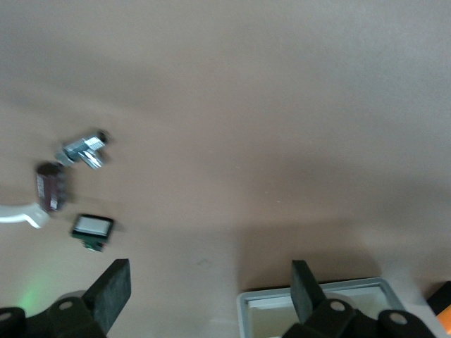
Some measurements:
1. Must the jaws be moved left so they line up with the curved white plastic clip? Yes or no?
yes
2. Suppose you drive the end effector forward by 400 millimeters. Would you still come up short of the curved white plastic clip? Yes or no?
no
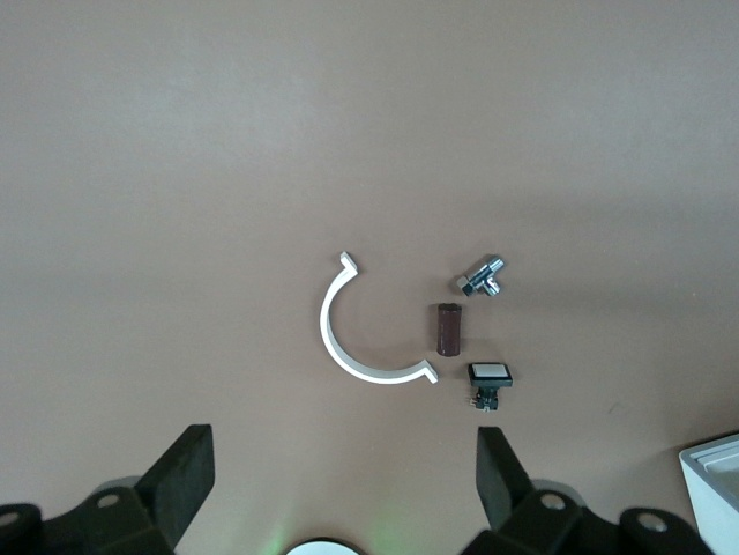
3. Must the jaws be moved left so they line up with the dark brown cylinder? Yes or no?
no
4. Suppose you drive the end effector forward by 200 millimeters. Would you still come up short of the dark brown cylinder? Yes or no?
yes
